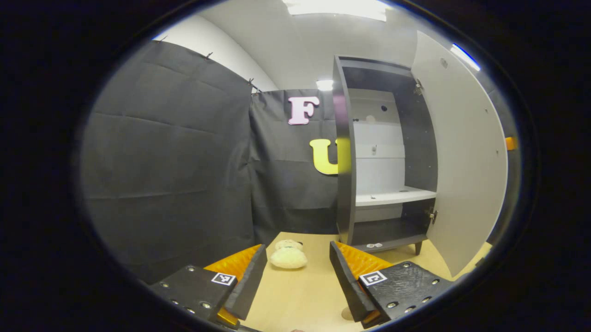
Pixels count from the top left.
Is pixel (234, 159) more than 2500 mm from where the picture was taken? Nope.
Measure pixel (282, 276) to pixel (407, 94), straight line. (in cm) 111.5
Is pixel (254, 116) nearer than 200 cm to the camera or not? Yep.
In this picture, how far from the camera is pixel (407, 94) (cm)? 50.9
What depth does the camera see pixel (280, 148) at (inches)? 47.2
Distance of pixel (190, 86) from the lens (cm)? 66.6
